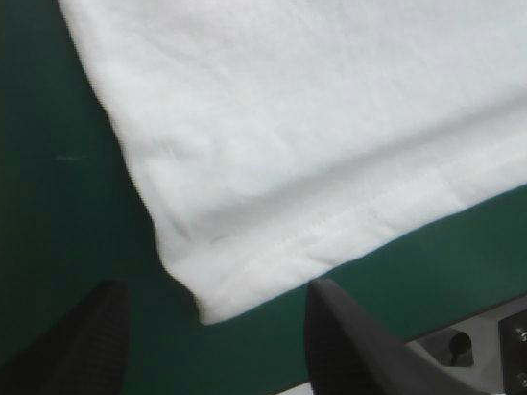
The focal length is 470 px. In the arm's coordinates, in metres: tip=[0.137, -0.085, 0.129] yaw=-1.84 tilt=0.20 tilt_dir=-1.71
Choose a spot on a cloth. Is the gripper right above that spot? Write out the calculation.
Cloth: pixel (299, 123)
Going straight down, the gripper lands at: (190, 230)
Error right in the picture ~ 0.040 m
Error up in the picture ~ 0.035 m
Picture right, in the arm's axes = (cos(yaw), sin(yaw)) = (cos(-1.84), sin(-1.84)) = (-0.266, -0.964)
Picture up, in the arm's axes = (-sin(yaw), cos(yaw)) = (0.964, -0.266)
Move = error right * picture right + error up * picture up = 0.040 * (-0.266, -0.964) + 0.035 * (0.964, -0.266) = (0.023, -0.048) m
Target = tip + move = (0.137, -0.085) + (0.023, -0.048) = (0.160, -0.133) m
Distance to move = sqrt(0.023**2 + (-0.048)**2) = 0.053 m
Lined up (within 0.02 m)? 0.053 >= 0.02, so no
